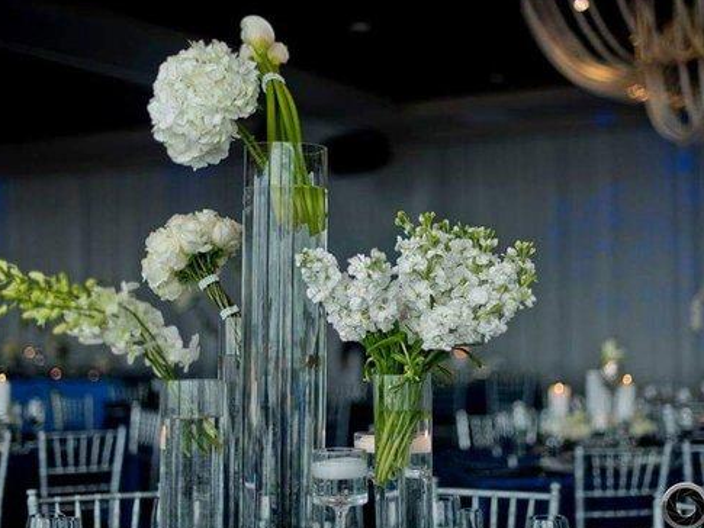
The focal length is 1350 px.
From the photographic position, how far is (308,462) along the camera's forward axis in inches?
92.4

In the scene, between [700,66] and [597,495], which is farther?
[700,66]

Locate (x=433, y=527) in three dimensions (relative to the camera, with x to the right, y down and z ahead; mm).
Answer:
(141, 457, 2338)

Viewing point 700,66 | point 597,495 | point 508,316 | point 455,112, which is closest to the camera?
point 508,316

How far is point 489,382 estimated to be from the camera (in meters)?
11.7

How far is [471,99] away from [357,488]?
33.8 ft

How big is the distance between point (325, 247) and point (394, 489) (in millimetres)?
438

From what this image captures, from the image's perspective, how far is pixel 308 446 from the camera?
2.35m

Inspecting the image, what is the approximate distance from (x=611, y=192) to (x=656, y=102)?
5.52 meters

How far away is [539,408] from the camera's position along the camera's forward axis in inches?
461

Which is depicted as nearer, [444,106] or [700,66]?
[700,66]

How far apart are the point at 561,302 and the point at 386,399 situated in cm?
1004

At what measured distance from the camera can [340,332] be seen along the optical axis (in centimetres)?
226

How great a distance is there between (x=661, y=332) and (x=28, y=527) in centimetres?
969

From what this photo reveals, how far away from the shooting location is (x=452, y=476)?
16.6 ft

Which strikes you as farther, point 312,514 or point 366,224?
point 366,224

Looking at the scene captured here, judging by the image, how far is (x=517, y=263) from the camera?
2236mm

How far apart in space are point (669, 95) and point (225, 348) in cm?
455

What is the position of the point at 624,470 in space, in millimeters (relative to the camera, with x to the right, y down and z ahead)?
(1118, 847, 5506)

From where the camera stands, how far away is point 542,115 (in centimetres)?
1216

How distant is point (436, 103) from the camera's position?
1253 cm

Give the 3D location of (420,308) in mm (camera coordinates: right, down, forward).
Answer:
(112, 73, 2223)

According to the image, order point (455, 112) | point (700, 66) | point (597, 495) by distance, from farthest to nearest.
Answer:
1. point (455, 112)
2. point (700, 66)
3. point (597, 495)
